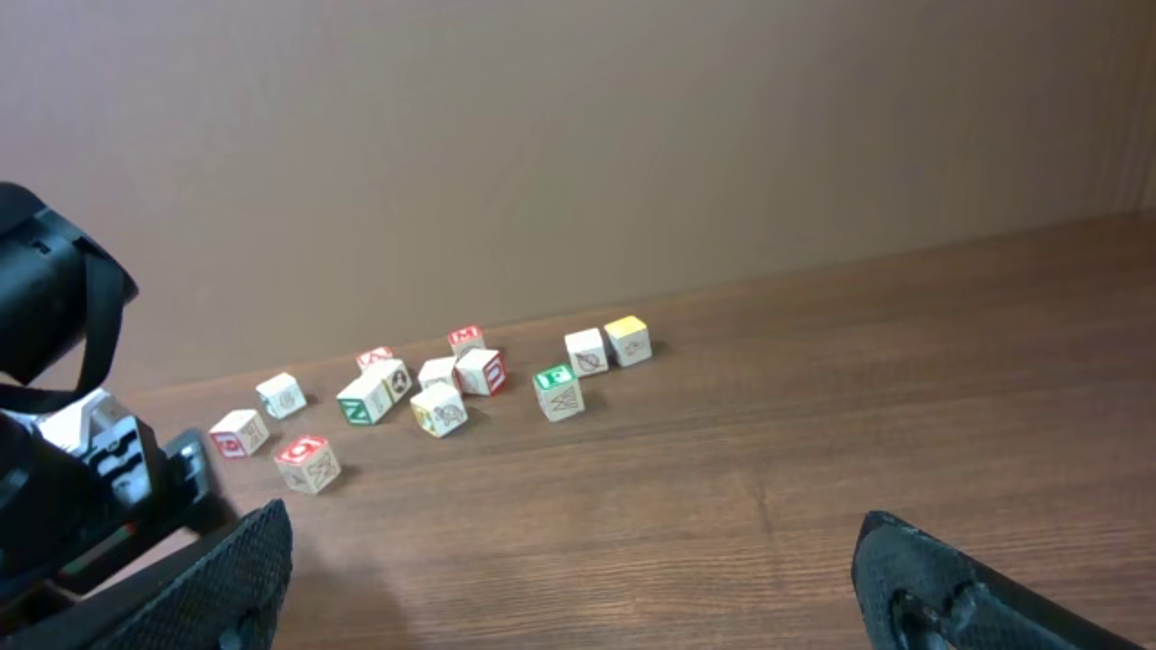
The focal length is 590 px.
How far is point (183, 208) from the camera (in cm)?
60.3
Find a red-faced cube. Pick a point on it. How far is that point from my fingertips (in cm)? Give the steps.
Where the fingertips would meet: pixel (571, 538), depth: about 9.5 cm
Red-faced cube: pixel (239, 434), depth: about 50.3 cm
Ahead = object depth - fingertip depth = 50.3 - 9.5 = 40.8 cm
Right of the fingertips: about -28.7 cm
Down from the fingertips: about 6.1 cm
Distance = sqrt(ahead^2 + right^2 + down^2) = sqrt(40.8^2 + (-28.7)^2 + 6.1^2) = 50.3 cm
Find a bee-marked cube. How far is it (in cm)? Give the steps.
Location: (307, 461)
Opposite edges: (283, 478), (334, 453)
Span in pixels = sqrt((334 - 283)^2 + (478 - 453)^2) = 57 px
Real span: about 4.0 cm
Depth = focal length * real span / span in pixels = 590 * 4.0 / 57 = 41.4 cm
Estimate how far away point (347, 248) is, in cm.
61.8
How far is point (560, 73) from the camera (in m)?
0.537
